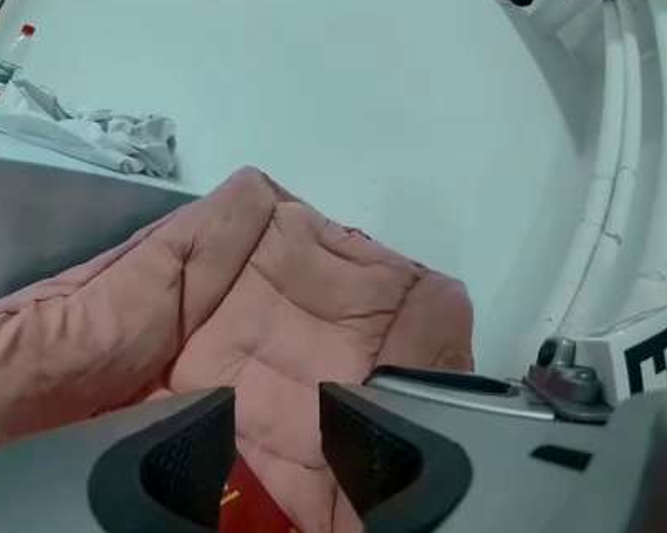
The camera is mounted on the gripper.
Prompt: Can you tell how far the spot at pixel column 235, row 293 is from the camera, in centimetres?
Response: 46.9 cm or so.

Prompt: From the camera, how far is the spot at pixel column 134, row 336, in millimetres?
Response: Depth: 250 mm.

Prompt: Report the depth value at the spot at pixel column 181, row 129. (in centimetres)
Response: It's 59.6 cm away.

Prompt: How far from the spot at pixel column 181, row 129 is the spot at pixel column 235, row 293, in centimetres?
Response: Best guess: 54.9 cm.

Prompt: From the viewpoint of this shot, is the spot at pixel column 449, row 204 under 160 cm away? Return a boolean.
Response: True

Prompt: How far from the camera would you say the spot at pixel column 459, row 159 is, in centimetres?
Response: The spot at pixel column 459, row 159 sits about 69.1 cm away.

